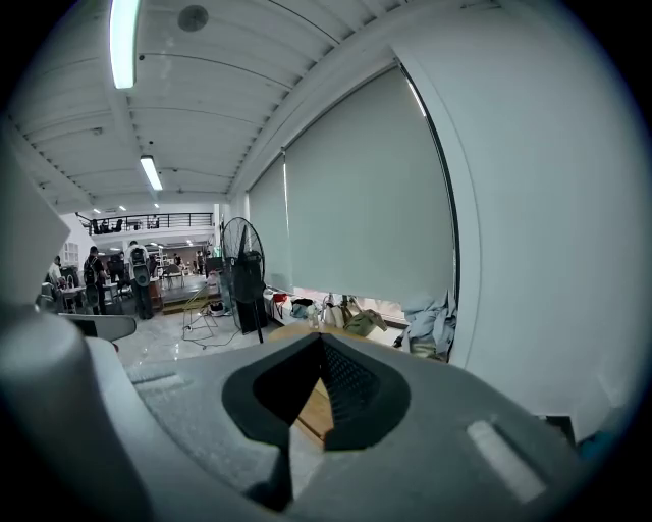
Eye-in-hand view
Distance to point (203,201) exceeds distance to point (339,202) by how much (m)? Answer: around 2.06 m
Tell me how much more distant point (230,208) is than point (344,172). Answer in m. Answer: around 2.64 m
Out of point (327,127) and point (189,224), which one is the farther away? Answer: point (189,224)
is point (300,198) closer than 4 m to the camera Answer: yes
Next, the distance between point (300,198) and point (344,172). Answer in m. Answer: around 0.68 m
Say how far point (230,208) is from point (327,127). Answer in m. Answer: around 3.70 m
